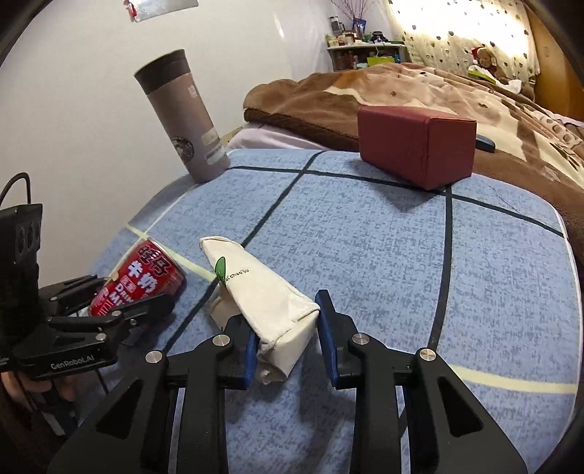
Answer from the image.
[request] Work out how much farther the grey thermos at <182, 116> lies from the camera than the dark red box at <416, 146> does.
A: 1.6 cm
B: 4.4 cm
C: 2.7 cm
D: 7.3 cm
[reply] D
[request] Tell me whether the crumpled cream paper bag at <262, 295> is closer to the camera than the brown blanket at <401, 91>.
A: No
B: Yes
[reply] B
[request] Judging from the image, how far is the grey thermos at <182, 116> from the surface at <287, 373>?
A: 15.3 cm
B: 4.0 cm
C: 29.8 cm
D: 7.9 cm
[reply] C
[request] Length of the straight line joining the dark red box at <416, 146> and the crumpled cream paper bag at <262, 295>?
A: 18.0 cm
B: 10.5 cm
[reply] A
[request] Who's farther from the camera here, the surface at <462, 334> or the surface at <281, 61>?
A: the surface at <462, 334>
B: the surface at <281, 61>
[reply] B
[request] Find the depth of the surface at <112, 329>.
A: 10.0 cm
B: 5.6 cm
[reply] A
[request] The surface at <380, 214>: how much farther than the surface at <287, 373>?
A: 9.2 cm
B: 14.4 cm
C: 5.9 cm
[reply] A
[request] Tell which is farther away: the surface at <421, 79> or the surface at <375, 204>.
A: the surface at <375, 204>
B: the surface at <421, 79>
[reply] B
